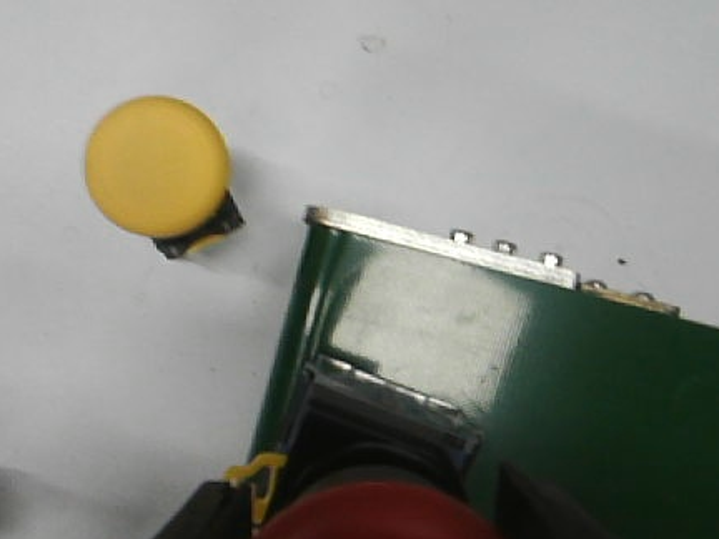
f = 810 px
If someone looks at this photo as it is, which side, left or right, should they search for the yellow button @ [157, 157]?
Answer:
left
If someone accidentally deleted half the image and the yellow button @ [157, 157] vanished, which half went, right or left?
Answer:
left
